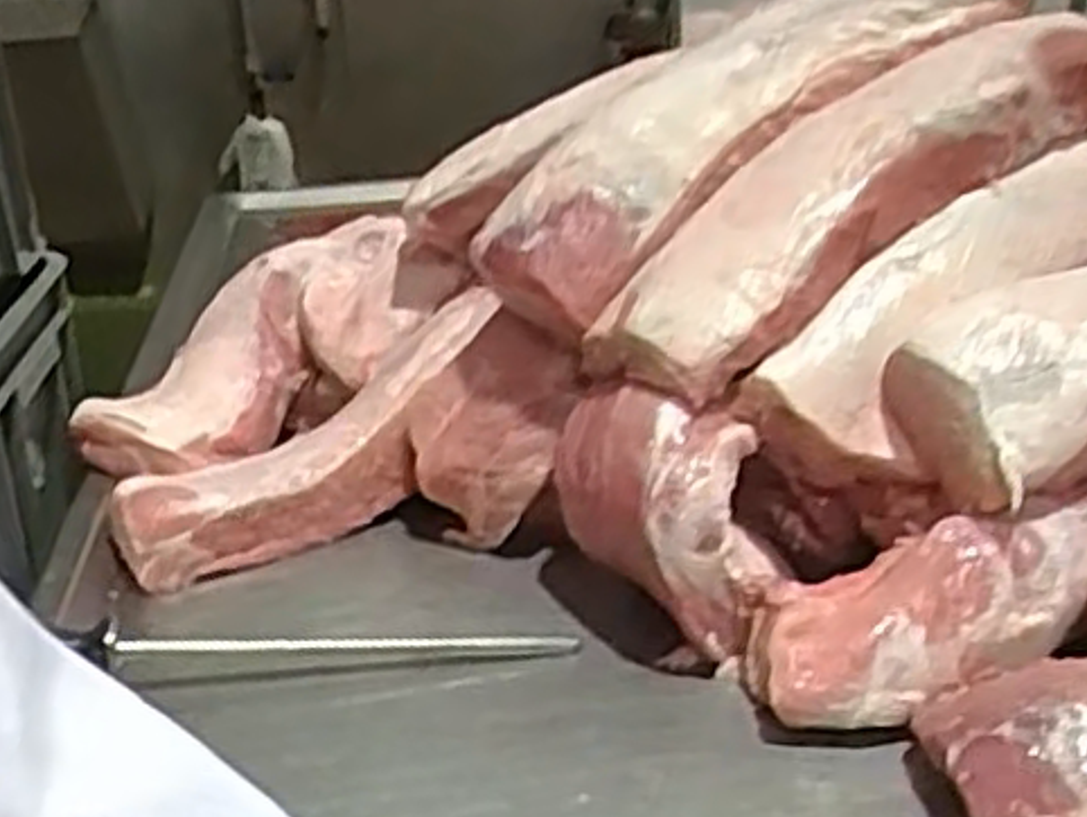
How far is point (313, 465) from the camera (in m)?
1.044
